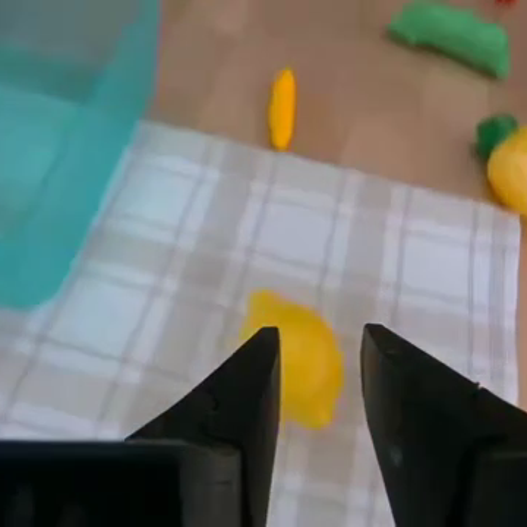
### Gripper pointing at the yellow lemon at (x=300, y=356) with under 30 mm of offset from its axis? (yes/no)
no

